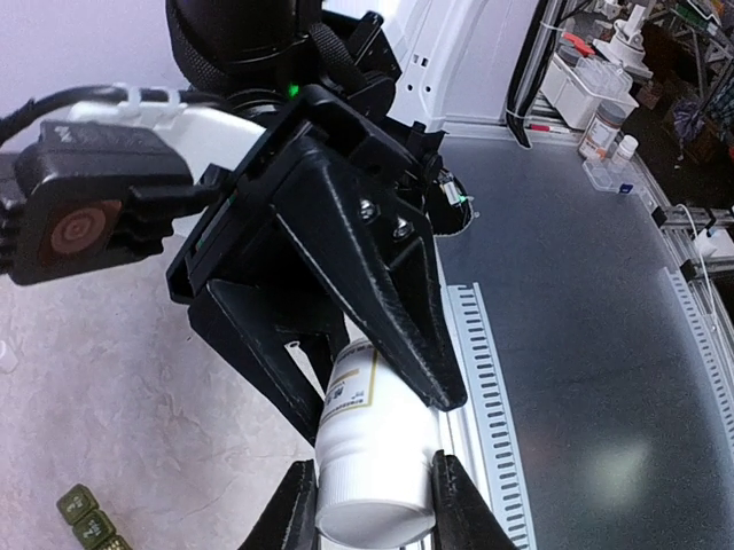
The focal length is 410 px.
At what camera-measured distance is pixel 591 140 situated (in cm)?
61.0

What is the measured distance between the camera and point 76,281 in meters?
0.425

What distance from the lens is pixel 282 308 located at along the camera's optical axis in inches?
5.72

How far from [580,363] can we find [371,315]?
0.413m

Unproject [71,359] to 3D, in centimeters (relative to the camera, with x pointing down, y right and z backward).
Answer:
(9.5, -33.9, -37.0)

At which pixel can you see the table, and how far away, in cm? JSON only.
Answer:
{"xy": [103, 378], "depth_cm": 36.6}

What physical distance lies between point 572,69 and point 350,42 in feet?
2.125

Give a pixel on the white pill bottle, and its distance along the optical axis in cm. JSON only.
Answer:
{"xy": [379, 464], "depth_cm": 8.2}

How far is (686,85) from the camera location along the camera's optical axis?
8.182 ft

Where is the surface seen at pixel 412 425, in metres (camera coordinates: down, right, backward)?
(0.036, 0.011, -0.093)

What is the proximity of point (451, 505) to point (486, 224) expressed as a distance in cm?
49.2

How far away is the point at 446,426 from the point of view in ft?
1.241

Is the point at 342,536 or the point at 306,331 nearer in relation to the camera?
the point at 342,536

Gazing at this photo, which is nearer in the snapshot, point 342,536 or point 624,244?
point 342,536

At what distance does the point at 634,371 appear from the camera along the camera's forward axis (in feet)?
1.385

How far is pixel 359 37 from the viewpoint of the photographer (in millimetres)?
201

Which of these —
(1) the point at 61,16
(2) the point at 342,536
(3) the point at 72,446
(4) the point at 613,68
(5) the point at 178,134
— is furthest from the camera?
(4) the point at 613,68

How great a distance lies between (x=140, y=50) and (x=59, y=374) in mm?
461

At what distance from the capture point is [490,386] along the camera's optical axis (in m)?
0.403
